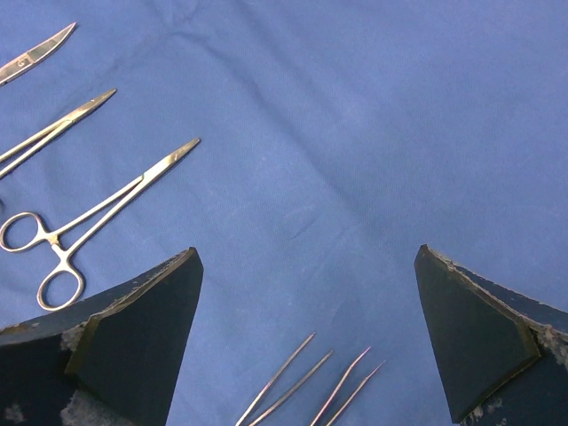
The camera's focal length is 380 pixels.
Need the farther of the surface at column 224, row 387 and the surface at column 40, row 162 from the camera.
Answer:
The surface at column 40, row 162.
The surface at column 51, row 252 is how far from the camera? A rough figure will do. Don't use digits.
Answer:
Ten inches.
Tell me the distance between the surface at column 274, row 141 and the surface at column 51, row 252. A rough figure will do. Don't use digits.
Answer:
Six inches.
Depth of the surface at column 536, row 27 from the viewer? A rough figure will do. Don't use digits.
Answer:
Ten inches.
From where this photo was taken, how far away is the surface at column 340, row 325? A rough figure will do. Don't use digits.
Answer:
Nine inches.
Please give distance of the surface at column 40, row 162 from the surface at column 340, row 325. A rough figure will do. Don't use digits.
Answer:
Nine inches.
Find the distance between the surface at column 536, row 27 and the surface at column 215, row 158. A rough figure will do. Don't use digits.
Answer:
Ten inches.
